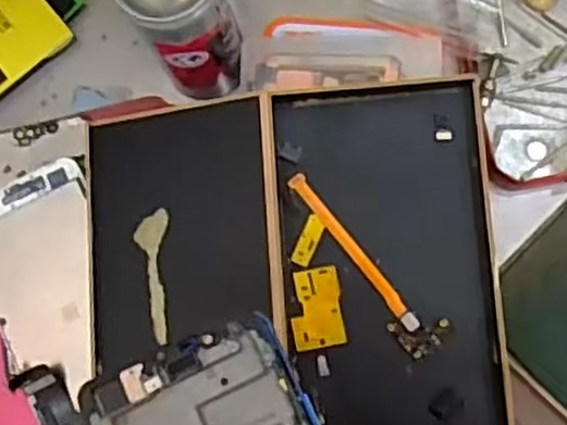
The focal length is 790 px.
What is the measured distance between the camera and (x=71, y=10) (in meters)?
0.47

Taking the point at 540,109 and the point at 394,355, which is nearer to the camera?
the point at 394,355

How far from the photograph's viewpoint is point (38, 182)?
43.3 cm

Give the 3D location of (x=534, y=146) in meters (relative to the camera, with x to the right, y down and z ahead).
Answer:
(0.140, -0.037, 0.441)

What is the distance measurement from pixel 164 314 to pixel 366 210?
115 millimetres

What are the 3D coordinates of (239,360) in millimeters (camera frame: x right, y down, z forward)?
(-16, 54, 289)

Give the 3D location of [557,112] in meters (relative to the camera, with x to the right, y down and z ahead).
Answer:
(0.154, -0.056, 0.443)

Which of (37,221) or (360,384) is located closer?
(360,384)

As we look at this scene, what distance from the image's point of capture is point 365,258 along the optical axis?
1.293 feet

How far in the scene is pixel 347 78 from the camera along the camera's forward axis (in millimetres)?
422

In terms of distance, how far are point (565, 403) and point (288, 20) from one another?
0.27 meters

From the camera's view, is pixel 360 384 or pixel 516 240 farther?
pixel 516 240

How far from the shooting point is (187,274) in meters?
0.40

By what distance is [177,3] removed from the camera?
34.3 cm

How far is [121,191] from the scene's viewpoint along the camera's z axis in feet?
1.35

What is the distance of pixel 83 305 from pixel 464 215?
0.665ft

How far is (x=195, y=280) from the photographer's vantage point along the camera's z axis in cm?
39.9

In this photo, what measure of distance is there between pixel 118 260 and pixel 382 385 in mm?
148

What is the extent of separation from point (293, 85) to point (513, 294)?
177 mm

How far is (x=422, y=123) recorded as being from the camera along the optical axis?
40.1cm

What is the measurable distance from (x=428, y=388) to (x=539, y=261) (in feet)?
0.41
